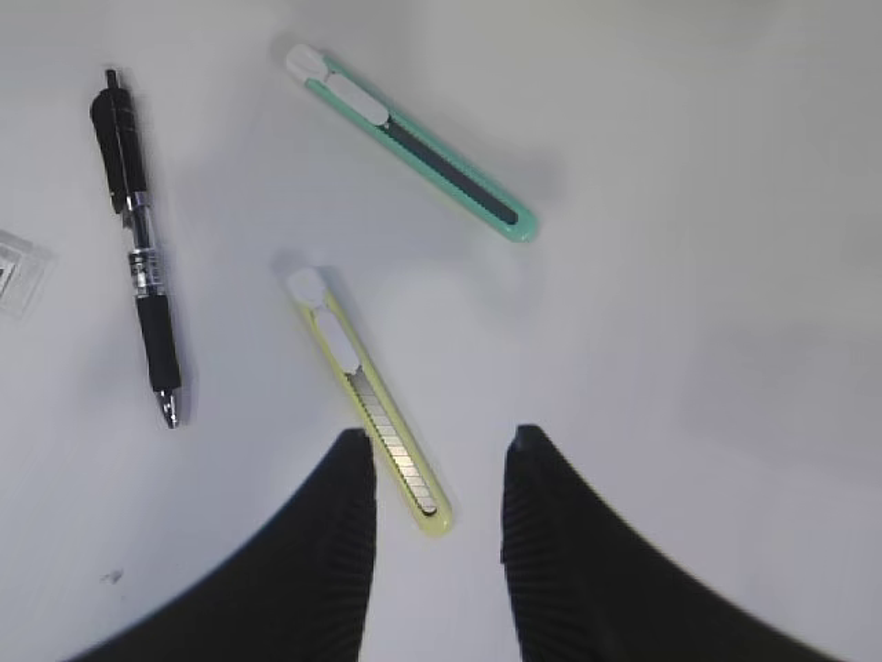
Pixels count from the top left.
With the gripper as reference, the yellow utility knife sits to the left.
The yellow utility knife lies ahead of the gripper tips, along the gripper axis, by 0.147 m.
